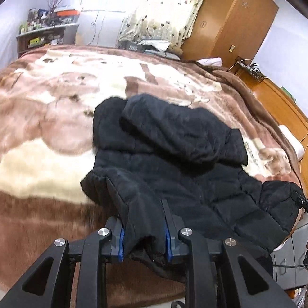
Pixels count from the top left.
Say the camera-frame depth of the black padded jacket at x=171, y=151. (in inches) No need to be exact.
Roughly 13 in.

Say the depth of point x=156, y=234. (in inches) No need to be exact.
Roughly 3 in.

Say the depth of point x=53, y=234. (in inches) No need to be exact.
Roughly 7 in.

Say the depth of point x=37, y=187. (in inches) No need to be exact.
Roughly 9 in.

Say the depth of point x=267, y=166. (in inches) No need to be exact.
Roughly 22 in.

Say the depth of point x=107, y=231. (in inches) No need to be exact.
Roughly 3 in.

